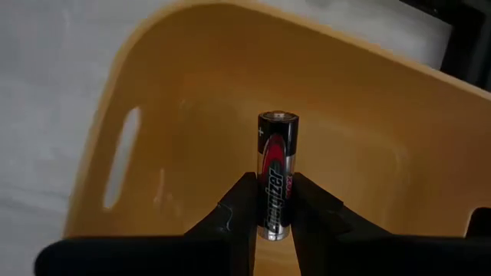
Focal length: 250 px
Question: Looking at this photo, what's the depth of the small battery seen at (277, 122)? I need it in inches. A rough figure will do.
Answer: 3 in, roughly.

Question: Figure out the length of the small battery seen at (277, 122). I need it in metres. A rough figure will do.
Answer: Best guess, 0.05 m.

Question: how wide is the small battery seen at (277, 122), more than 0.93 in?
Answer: no

